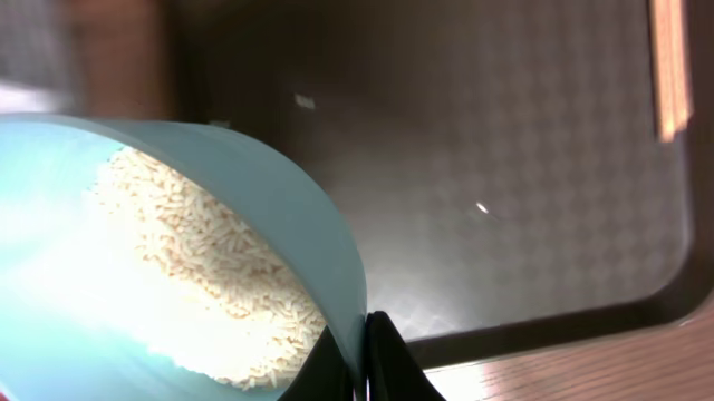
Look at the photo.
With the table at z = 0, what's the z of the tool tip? around 13.1 cm
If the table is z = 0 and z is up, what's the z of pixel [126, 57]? around 0.0 cm
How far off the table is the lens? around 22.1 cm
